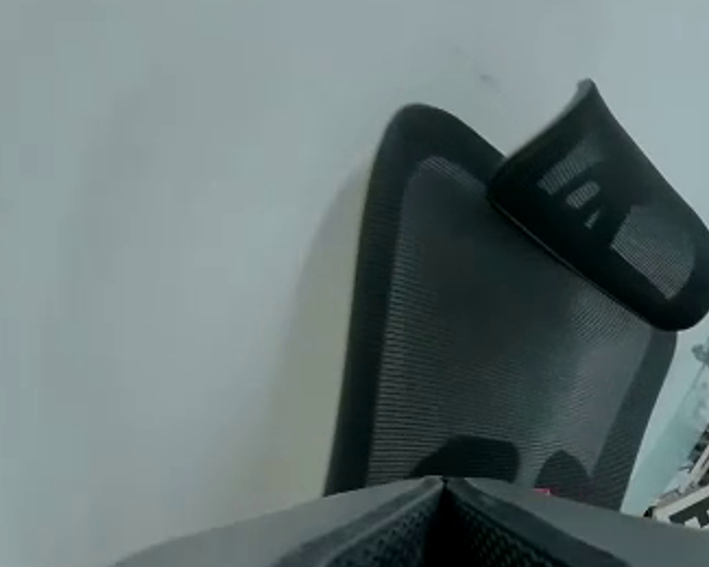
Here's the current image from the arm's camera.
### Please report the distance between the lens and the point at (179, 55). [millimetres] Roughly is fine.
About 255 millimetres.

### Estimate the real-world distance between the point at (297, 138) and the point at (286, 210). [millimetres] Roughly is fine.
About 66 millimetres.

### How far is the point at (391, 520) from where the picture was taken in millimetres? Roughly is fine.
About 74 millimetres.

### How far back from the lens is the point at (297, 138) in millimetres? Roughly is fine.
About 299 millimetres.

